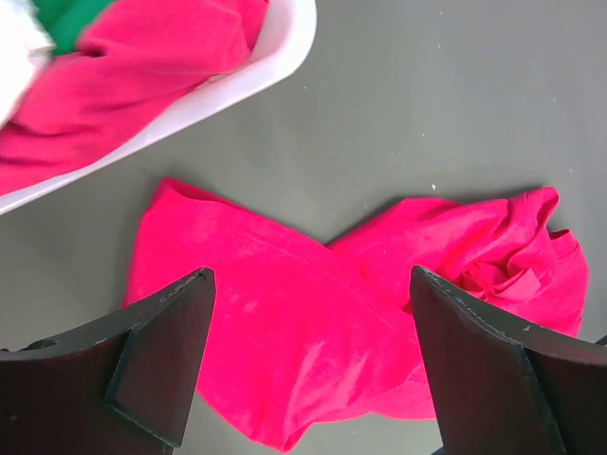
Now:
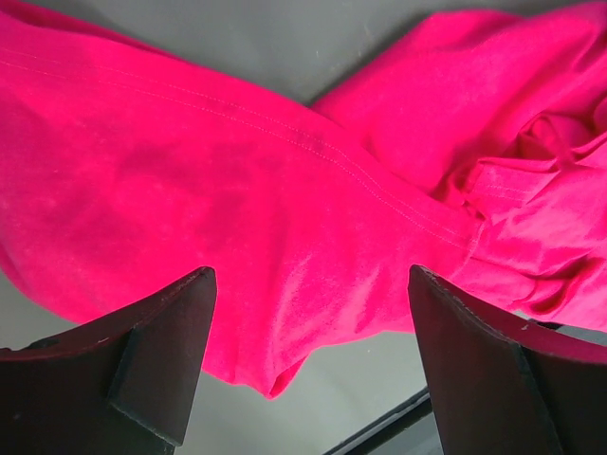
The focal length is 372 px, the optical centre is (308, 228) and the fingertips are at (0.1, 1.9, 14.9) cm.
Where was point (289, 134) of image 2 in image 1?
[313, 262]
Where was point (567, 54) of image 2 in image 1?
[486, 227]
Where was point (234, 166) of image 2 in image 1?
[278, 280]
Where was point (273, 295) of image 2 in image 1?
[295, 369]
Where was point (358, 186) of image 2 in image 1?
[355, 299]
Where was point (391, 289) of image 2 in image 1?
[374, 373]
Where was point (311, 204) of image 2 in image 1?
[324, 308]
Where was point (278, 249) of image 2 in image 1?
[301, 338]
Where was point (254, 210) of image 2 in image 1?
[288, 309]
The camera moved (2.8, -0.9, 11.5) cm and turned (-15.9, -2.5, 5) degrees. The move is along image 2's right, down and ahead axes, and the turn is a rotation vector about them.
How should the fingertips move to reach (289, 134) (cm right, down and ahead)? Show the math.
In image 1: (313, 262)
Lens distortion: small
With the camera's turn undone = (313, 262) rotated by (15.9, 2.5, -5) degrees = (328, 157)
Parallax in x = 328 − 289 = 39 px
Pixels from centre = 328 − 308 = 20 px
Depth = (focal length × move right − pixels from centre × move ahead) / parallax = (372 × 2.8 − 20 × 11.5) / 39 = (1041.6 − 230) / 39 = 811.6 / 39 = 20.8 cm
Right of the camera = (x − centre x) × depth / focal length = (289 − 308) × 20.8 / 372 = -1.1 cm
Down from the camera = (y − centre y) × depth / focal length = (134 − 228) × 20.8 / 372 = -5.3 cm
Offset = (right, down, depth) − fingertips = (-1.1, -5.3, 20.8) − (0.1, 1.9, 14.9) = (-1.2, -7.2, 5.9) cm
Would the fingertips close on that exact spot? no
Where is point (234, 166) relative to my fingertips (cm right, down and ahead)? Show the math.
In image 1: (278, 280)
Lens distortion: small
With the camera's turn undone = (278, 280) rotated by (15.9, 2.5, -5) degrees = (294, 178)
Parallax in x = 294 − 234 = 60 px
Pixels from centre = 294 − 308 = -14 px
Depth = (focal length × move right − pixels from centre × move ahead) / parallax = (372 × 2.8 − (-14) × 11.5) / 60 = (1041.6 − (-161)) / 60 = 1202.6 / 60 = 20.0 cm
Right of the camera = (x − centre x) × depth / focal length = (234 − 308) × 20.0 / 372 = -4.0 cm
Down from the camera = (y − centre y) × depth / focal length = (166 − 228) × 20.0 / 372 = -3.3 cm
Offset = (right, down, depth) − fingertips = (-4.0, -3.3, 20.0) − (0.1, 1.9, 14.9) = (-4.1, -5.2, 5.1) cm
Would the fingertips close on that exact spot? no
